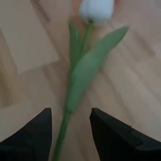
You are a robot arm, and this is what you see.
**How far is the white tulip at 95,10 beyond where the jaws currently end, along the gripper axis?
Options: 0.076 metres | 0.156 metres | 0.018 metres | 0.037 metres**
0.076 metres

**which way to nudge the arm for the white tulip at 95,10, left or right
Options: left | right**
right

